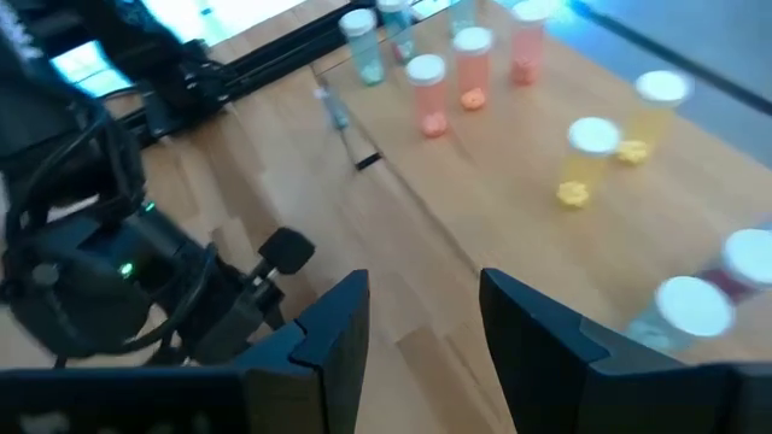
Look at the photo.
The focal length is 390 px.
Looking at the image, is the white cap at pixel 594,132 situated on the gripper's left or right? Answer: right
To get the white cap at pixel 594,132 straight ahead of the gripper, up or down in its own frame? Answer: up
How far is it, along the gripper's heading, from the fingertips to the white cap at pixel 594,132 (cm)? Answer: 12.6
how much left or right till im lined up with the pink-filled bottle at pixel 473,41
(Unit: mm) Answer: right: 46
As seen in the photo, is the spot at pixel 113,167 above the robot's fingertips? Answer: yes
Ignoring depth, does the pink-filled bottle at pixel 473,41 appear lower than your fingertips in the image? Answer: no
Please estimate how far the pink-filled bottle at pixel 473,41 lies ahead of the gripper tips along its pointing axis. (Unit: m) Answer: 0.209
